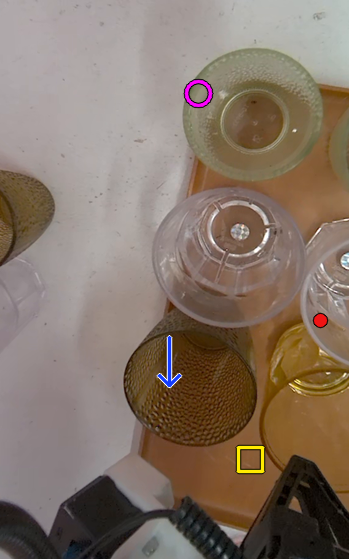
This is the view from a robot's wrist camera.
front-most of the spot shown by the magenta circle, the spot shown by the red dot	the spot shown by the magenta circle
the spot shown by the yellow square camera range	38.8 cm
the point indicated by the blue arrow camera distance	30.4 cm
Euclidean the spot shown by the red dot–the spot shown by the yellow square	18.6 cm
